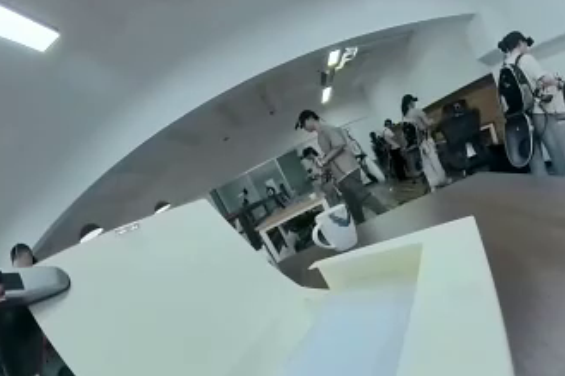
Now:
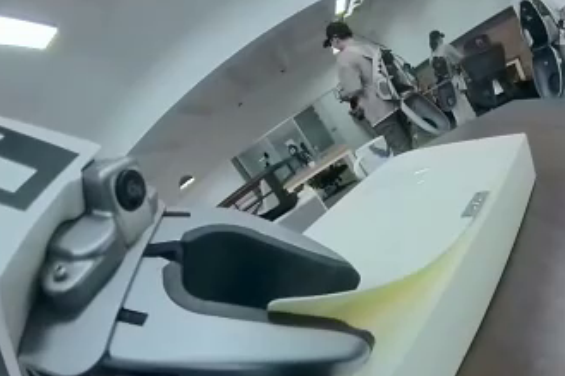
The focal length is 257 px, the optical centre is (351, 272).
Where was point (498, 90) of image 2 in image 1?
[471, 152]
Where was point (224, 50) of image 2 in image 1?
[216, 86]
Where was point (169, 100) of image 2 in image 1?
[155, 126]
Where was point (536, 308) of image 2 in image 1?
out of view
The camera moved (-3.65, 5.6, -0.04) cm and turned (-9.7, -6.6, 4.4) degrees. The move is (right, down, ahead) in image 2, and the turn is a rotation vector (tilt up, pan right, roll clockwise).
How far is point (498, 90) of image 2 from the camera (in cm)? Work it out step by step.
Match in image 1: (471, 152)
Lens distortion: too large to triangulate
Depth by eye ~ 224.8 cm
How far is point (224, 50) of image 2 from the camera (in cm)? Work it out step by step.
Match in image 1: (216, 86)
Lens distortion: too large to triangulate
Depth by eye ~ 188.5 cm
